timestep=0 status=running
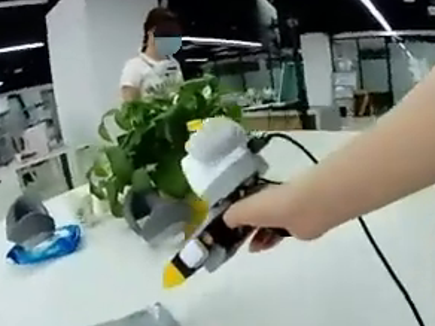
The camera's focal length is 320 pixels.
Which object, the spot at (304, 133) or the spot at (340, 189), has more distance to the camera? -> That would be the spot at (304, 133).
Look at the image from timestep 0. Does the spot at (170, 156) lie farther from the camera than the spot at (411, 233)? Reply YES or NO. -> YES
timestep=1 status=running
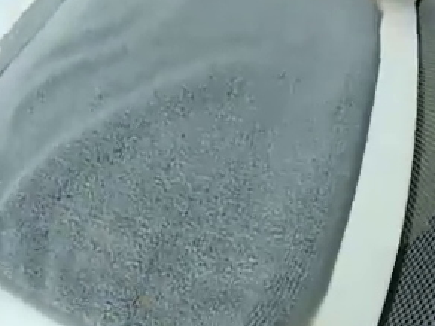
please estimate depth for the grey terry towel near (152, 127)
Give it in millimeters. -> Estimated at 178 mm.
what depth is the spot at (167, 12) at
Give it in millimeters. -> Roughly 239 mm.
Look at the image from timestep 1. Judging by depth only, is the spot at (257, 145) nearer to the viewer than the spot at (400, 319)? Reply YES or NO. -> NO
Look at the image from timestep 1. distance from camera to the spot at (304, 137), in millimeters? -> 164 mm.
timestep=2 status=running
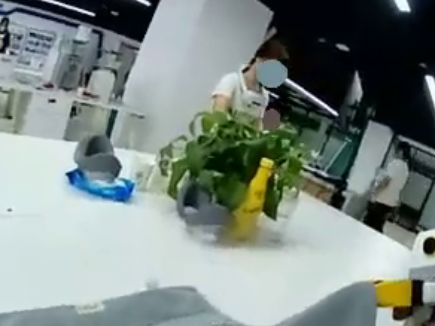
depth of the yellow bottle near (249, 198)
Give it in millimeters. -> Roughly 738 mm from the viewpoint.
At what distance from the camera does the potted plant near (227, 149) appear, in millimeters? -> Estimated at 760 mm.
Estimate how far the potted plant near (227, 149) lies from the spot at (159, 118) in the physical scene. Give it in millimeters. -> About 2762 mm, straight-line.
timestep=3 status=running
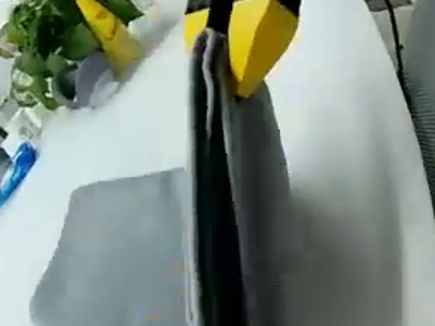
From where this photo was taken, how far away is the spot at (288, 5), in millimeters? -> Somewhere near 128 mm.
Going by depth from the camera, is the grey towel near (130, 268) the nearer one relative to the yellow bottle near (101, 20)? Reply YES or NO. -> YES
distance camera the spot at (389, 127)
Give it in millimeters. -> Close to 220 mm.
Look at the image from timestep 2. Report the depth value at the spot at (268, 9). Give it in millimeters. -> Estimated at 3783 mm.
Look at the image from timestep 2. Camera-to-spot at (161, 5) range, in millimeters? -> Maybe 3903 mm.
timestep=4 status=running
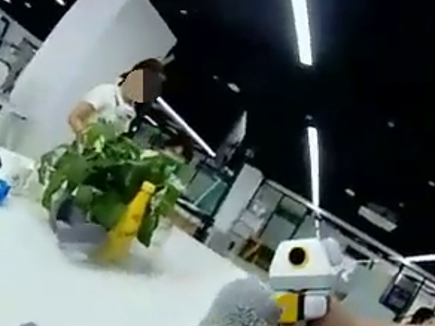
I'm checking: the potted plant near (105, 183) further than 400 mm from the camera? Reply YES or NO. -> YES
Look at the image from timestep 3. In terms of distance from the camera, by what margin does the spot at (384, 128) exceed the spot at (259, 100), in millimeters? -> Something like 64 mm.
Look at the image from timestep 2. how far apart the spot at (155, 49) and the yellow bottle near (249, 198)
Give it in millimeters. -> Estimated: 3451 mm.
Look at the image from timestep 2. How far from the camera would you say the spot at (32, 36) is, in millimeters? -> That's 4972 mm.
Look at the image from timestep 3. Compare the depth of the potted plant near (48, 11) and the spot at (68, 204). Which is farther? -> The potted plant near (48, 11), by depth.
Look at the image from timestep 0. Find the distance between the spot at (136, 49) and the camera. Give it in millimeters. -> Roughly 3406 mm.
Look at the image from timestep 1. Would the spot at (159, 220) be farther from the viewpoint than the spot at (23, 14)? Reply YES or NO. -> NO
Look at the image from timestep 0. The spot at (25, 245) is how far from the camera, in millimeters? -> Roughly 548 mm.
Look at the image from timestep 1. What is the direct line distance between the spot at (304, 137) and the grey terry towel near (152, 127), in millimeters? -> 85 mm or so.
